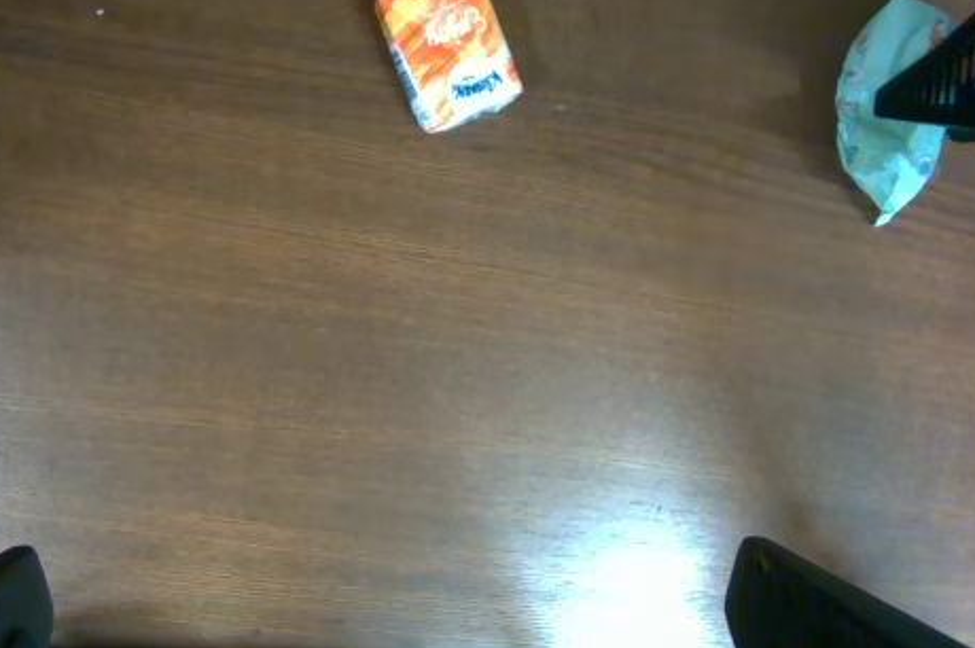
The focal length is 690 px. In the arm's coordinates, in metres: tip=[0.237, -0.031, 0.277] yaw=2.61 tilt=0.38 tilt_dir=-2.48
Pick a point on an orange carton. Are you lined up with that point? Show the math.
Orange carton: pixel (437, 15)
Going straight down, the gripper lands at: (314, 346)
Error right in the image ≈ 0.060 m
Error up in the image ≈ 0.168 m
Image right, in the arm's axes = (cos(yaw), sin(yaw)) = (cos(2.61), sin(2.61)) = (-0.862, 0.507)
Image up, in the arm's axes = (-sin(yaw), cos(yaw)) = (-0.507, -0.862)
Move = error right × image right + error up × image up = 0.060 × (-0.862, 0.507) + 0.168 × (-0.507, -0.862) = (-0.137, -0.114) m
Target = tip + move = (0.237, -0.031) + (-0.137, -0.114) = (0.100, -0.145) m
Length of the move = √((-0.137)² + (-0.114)²) = 0.178 m
Lined up (within 0.02 m)? 0.178 ≥ 0.02, so no
